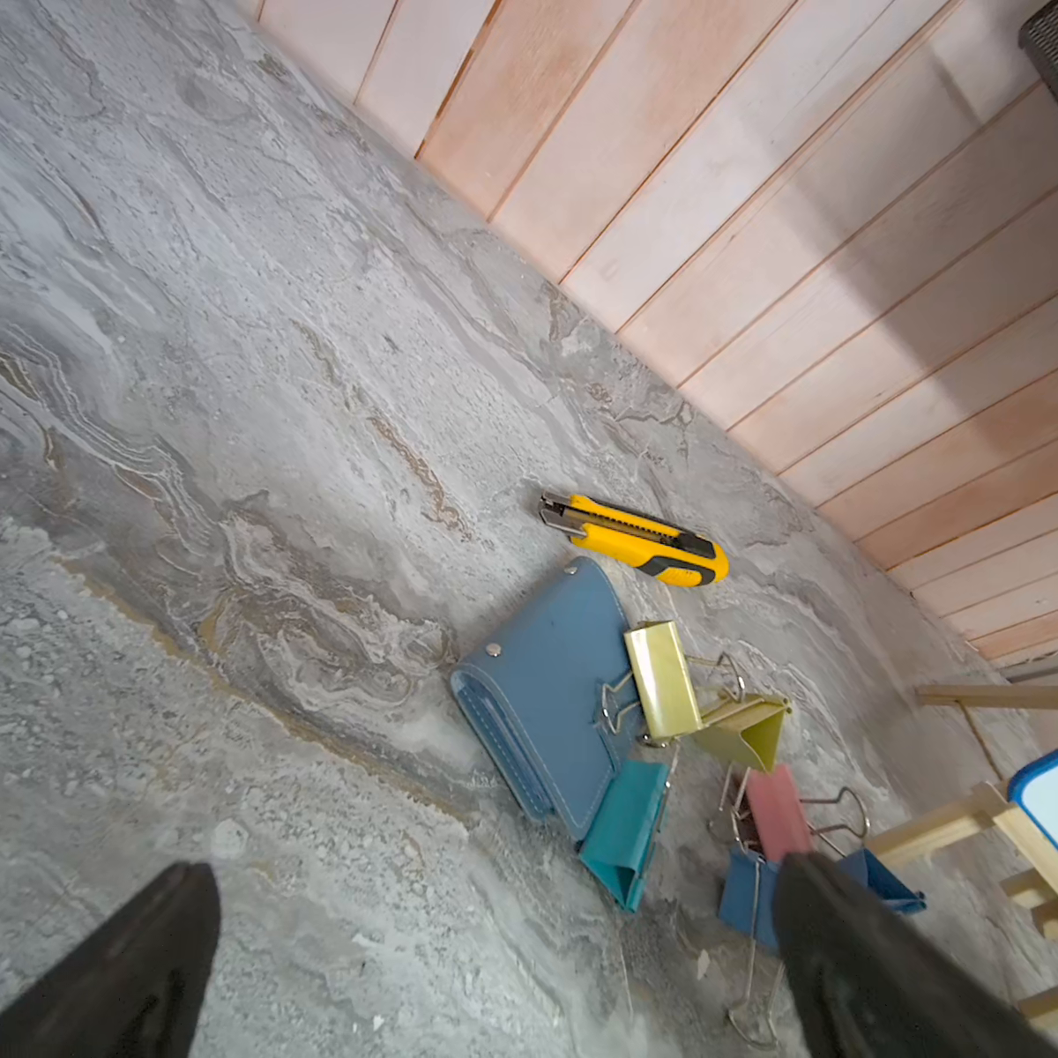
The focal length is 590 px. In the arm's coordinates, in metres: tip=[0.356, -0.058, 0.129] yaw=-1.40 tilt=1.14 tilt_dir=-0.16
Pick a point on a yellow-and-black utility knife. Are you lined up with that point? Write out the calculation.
Yellow-and-black utility knife: at (626, 534)
Where the gripper would land if lowered vertically: (268, 907)
Offset right in the image ≈ 0.156 m
Offset up in the image ≈ 0.169 m
Image right, in the arm's axes = (cos(yaw), sin(yaw)) = (cos(-1.40), sin(-1.40)) = (0.170, -0.985)
Image up, in the arm's axes = (-sin(yaw), cos(yaw)) = (0.985, 0.170)
Move = offset right × image right + offset up × image up = 0.156 × (0.170, -0.985) + 0.169 × (0.985, 0.170) = (0.193, -0.125) m
New position = tip + move = (0.356, -0.058) + (0.193, -0.125) = (0.549, -0.183) m
Length of the move = √(0.193² + (-0.125)²) = 0.230 m
Lined up (within 0.02 m)? 0.230 ≥ 0.02, so no
